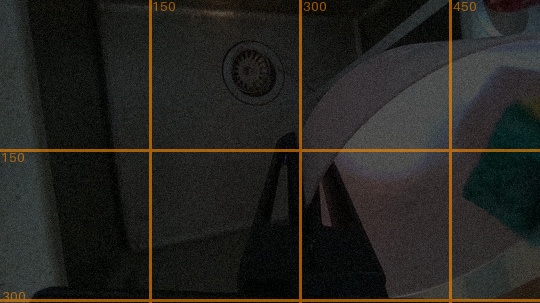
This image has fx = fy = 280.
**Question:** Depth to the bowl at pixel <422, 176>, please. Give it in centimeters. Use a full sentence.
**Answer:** In camera coordinates, the bowl at pixel <422, 176> has a depth of 17.8 centimeters.

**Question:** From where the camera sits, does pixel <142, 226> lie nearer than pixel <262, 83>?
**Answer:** yep

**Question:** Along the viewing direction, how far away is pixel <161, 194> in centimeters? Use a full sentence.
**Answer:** Pixel <161, 194> sits 43.8 centimeters from the camera.

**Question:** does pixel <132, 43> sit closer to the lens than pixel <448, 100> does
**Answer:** nope

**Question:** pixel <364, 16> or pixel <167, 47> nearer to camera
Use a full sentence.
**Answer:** Of pixel <364, 16> and pixel <167, 47>, the camera is closer to pixel <167, 47>.

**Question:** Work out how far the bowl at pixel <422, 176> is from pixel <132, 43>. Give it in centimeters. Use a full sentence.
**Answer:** Measured point to point, the bowl at pixel <422, 176> and pixel <132, 43> are 44.3 centimeters apart.

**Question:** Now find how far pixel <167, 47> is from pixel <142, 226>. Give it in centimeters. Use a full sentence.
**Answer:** Pixel <142, 226> and pixel <167, 47> sit about 29.0 centimeters from each other.

